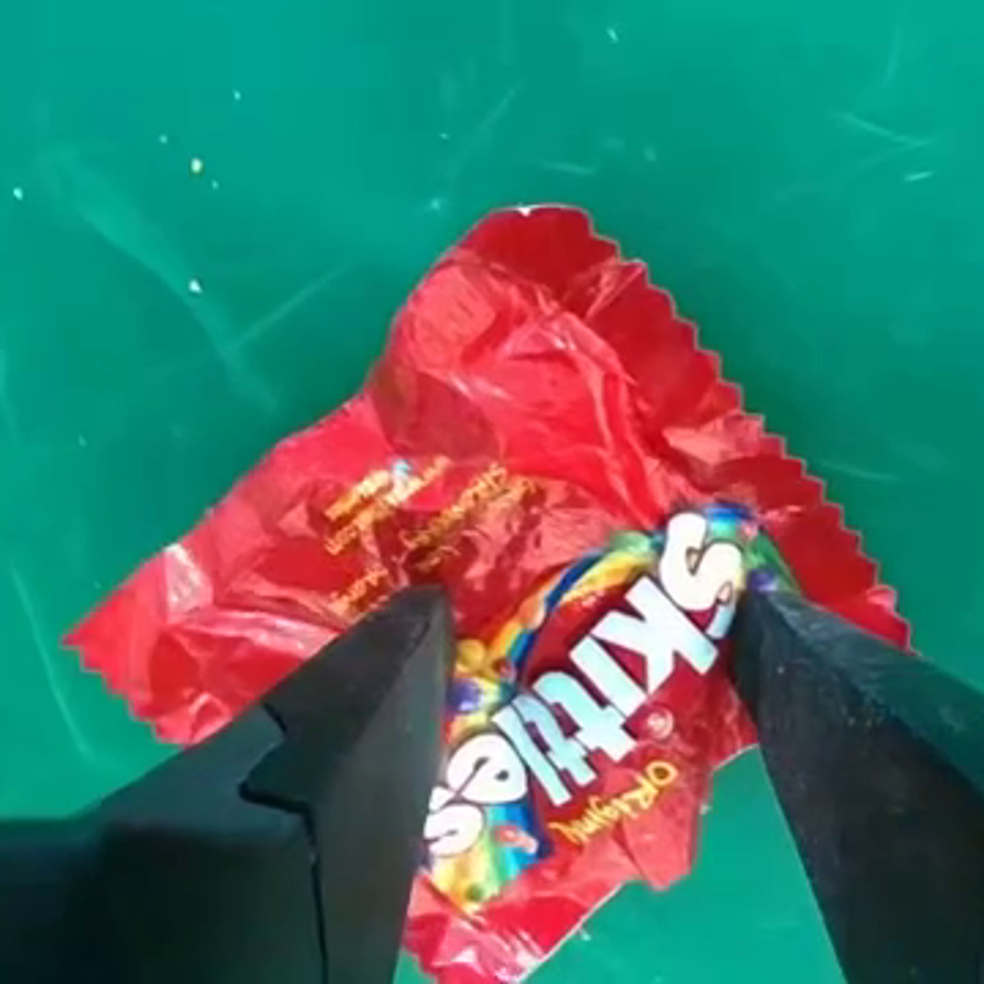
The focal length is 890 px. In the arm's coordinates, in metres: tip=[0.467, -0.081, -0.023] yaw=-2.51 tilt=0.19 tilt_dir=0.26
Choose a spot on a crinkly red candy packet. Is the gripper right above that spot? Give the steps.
Crinkly red candy packet: at (548, 474)
Going straight down, the gripper lands at: (620, 638)
Gap right in the picture ≈ -0.008 m
Gap up in the picture ≈ 0.022 m
Picture right, in the arm's axes = (cos(yaw), sin(yaw)) = (cos(-2.51), sin(-2.51)) = (-0.807, -0.590)
Picture up, in the arm's axes = (-sin(yaw), cos(yaw)) = (0.590, -0.807)
Move = gap right * picture right + gap up * picture up = -0.008 * (-0.807, -0.590) + 0.022 * (0.590, -0.807) = (0.019, -0.013) m
New position = tip + move = (0.467, -0.081) + (0.019, -0.013) = (0.486, -0.094) m
Distance to move = sqrt(0.019^2 + (-0.013)^2) = 0.023 m
Lined up (within 0.02 m)? 0.023 >= 0.02, so no
